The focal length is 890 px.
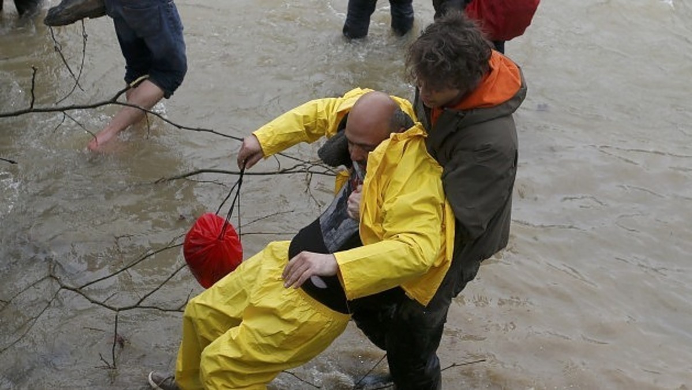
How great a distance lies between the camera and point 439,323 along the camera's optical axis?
339cm

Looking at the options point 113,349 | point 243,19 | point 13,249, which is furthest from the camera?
point 243,19

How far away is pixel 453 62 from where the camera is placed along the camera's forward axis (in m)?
2.77

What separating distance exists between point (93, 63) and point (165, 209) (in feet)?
7.55

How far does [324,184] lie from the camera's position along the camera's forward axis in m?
5.64

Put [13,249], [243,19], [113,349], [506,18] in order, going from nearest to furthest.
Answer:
1. [113,349]
2. [13,249]
3. [506,18]
4. [243,19]

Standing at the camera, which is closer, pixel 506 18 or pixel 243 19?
pixel 506 18

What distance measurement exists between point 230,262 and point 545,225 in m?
2.46

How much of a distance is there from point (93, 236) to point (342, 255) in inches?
98.7

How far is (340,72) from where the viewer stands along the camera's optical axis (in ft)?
23.5

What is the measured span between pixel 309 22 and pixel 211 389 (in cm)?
516

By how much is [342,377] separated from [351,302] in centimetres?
89

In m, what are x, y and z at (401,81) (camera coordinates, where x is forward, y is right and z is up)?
(7.11, 0.44, 0.90)

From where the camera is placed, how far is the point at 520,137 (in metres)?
6.52

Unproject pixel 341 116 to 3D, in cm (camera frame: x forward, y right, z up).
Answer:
(341, -2, 30)

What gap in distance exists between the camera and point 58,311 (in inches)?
170

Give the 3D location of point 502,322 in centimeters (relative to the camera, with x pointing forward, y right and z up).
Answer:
(461, 81, -66)

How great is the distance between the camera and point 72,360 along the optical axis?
4027mm

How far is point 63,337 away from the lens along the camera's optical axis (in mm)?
4156

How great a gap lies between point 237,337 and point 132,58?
314 cm

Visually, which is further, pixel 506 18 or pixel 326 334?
pixel 506 18

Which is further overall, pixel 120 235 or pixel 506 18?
pixel 506 18

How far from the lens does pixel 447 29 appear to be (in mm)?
2830
